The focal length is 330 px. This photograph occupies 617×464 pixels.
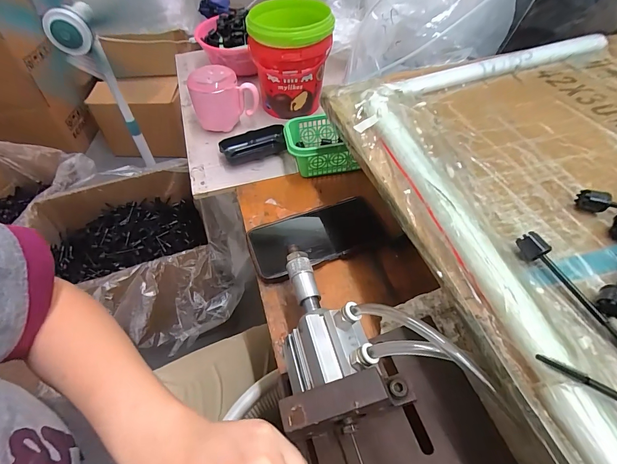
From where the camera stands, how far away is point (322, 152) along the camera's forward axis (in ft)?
1.473

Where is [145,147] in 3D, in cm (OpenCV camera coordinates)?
(-60.7, -31.5, 115.6)

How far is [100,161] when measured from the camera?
1627 millimetres

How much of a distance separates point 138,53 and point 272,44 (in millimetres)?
858

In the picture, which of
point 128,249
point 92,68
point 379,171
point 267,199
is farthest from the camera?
point 92,68

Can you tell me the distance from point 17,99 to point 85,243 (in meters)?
1.091

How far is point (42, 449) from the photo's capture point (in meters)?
0.190

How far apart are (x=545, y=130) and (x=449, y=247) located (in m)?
0.194

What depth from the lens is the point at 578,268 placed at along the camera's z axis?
23.9 cm

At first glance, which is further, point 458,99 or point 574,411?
point 458,99

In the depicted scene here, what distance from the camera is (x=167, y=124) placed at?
1.422 metres

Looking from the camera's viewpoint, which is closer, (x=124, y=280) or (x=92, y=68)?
(x=124, y=280)

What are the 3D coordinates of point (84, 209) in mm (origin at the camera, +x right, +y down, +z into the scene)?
(-637, -66, 876)

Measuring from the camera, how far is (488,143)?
323 mm

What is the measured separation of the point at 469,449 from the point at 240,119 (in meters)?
0.525

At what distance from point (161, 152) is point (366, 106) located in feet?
4.653

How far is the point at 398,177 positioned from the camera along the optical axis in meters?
0.292

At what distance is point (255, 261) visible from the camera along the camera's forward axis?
39.3 centimetres

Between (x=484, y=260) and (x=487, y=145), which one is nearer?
(x=484, y=260)

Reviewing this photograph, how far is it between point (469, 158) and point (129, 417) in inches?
13.25

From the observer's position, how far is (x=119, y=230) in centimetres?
85.7

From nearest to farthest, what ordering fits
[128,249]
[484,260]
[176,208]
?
[484,260] < [128,249] < [176,208]

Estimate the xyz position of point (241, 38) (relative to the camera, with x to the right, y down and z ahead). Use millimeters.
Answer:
(-134, -379, 622)
